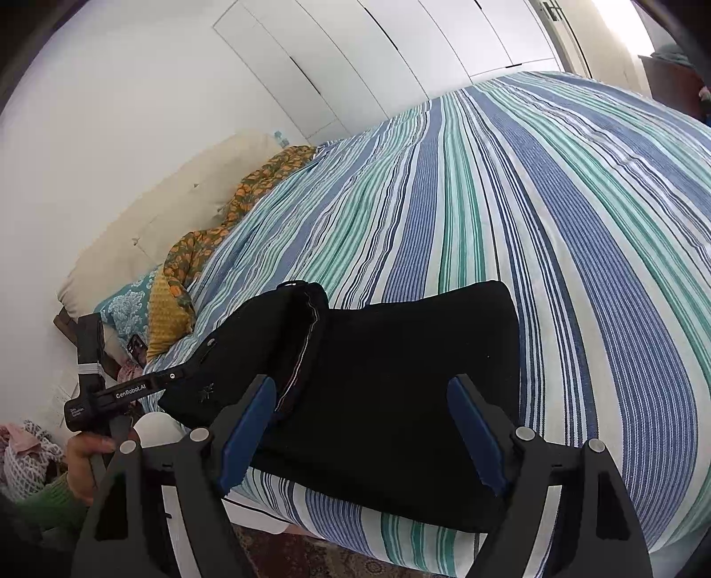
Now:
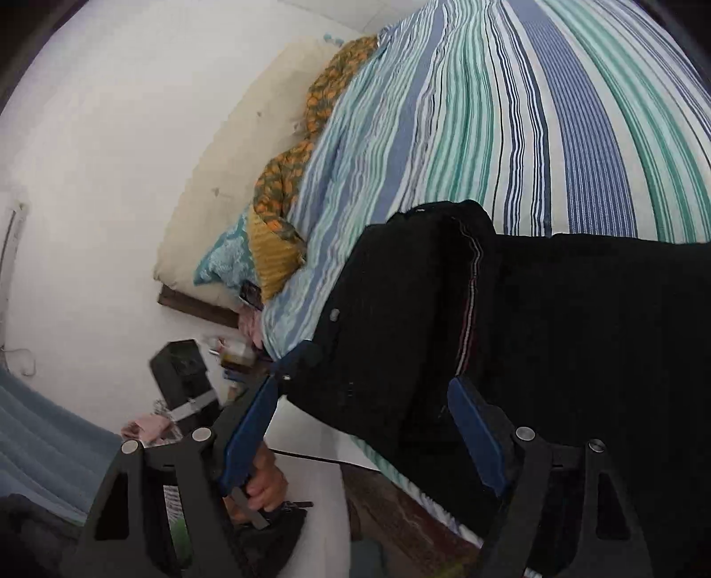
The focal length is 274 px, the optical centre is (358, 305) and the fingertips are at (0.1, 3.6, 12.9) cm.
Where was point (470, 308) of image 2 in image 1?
[304, 350]
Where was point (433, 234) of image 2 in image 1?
[285, 301]
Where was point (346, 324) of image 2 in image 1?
[212, 351]
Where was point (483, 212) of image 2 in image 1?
[324, 293]
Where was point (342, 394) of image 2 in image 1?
[205, 392]
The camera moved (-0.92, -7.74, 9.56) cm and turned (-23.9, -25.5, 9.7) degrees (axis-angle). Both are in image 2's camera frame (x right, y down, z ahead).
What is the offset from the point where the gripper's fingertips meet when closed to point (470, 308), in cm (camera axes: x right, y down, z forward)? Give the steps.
Same point in image 1: (304, 350)
Lens distortion: small
Corrected for the turn = (304, 350) rotated by (23.9, 25.5, -9.7) degrees = (428, 230)
Shift in y = 230 − 308 = -78 px
Pixels from centre = 230 − 305 = -75 px
Depth = (focal length × move down − pixels from centre × move ahead) / shift = (274 × (-7.74) − (-75) × 9.56) / (-78) = (-2120.76 − (-717)) / (-78) = -1403.76 / (-78) = 18.0 cm
Right of the camera ≈ 7.8 cm
Down from the camera ≈ 0.2 cm
From the fingertips = (right, down, depth) − fingertips = (7.8, 0.2, 18.0) − (0.1, 3.6, 12.9) = (7.7, -3.4, 5.1) cm
Would closing now pinch that exact spot? no
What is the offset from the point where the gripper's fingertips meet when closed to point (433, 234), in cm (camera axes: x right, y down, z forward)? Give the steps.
Same point in image 1: (285, 301)
Lens distortion: too large to triangulate
Depth by eye ≈ 18.5 cm
Right of the camera ≈ 5.3 cm
Down from the camera ≈ -5.1 cm
From the fingertips = (right, down, depth) − fingertips = (5.3, -5.1, 18.5) − (0.1, 3.6, 12.9) = (5.2, -8.7, 5.6) cm
Would closing now pinch that exact spot? no
